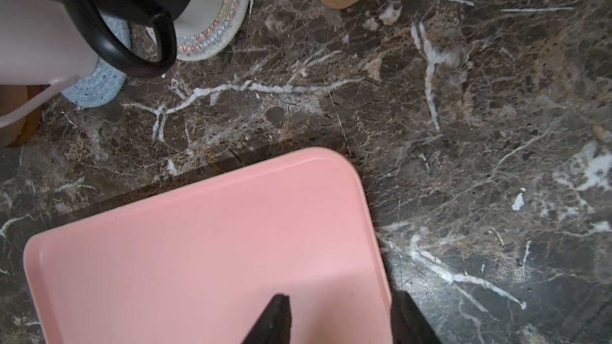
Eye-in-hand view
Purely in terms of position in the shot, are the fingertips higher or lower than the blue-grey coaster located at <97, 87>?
lower

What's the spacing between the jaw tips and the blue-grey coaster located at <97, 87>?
11.7 inches

